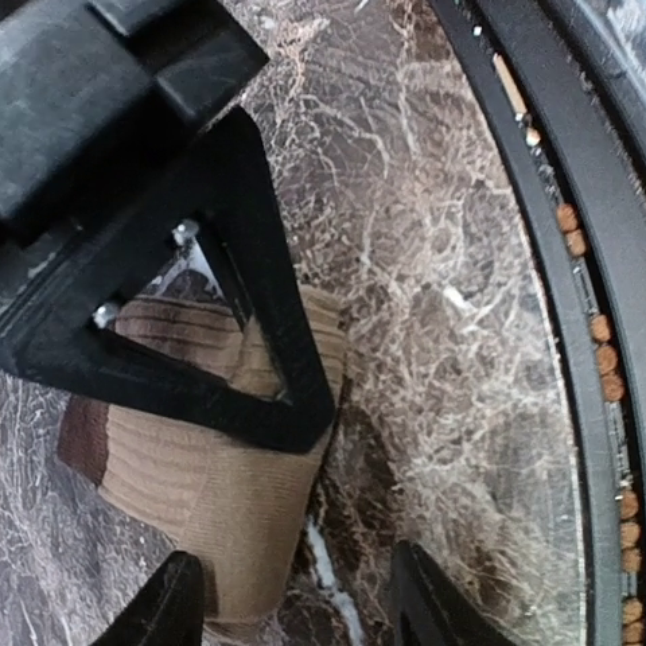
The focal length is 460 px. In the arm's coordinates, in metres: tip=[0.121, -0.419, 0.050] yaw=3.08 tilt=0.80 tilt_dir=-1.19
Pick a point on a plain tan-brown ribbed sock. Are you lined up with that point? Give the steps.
Plain tan-brown ribbed sock: at (230, 498)
Spot straight below the gripper: (352, 534)
Gap right in the picture ~ -0.021 m
Gap up in the picture ~ 0.014 m
Picture right, in the arm's axes = (cos(yaw), sin(yaw)) = (cos(3.08), sin(3.08)) = (-0.998, 0.062)
Picture up, in the arm's axes = (-sin(yaw), cos(yaw)) = (-0.062, -0.998)
Move = gap right * picture right + gap up * picture up = -0.021 * (-0.998, 0.062) + 0.014 * (-0.062, -0.998) = (0.020, -0.015) m
Target = tip + move = (0.121, -0.419) + (0.020, -0.015) = (0.141, -0.434) m
Length of the move = sqrt(0.020**2 + (-0.015)**2) = 0.025 m
Lined up (within 0.02 m)? 0.025 >= 0.02, so no
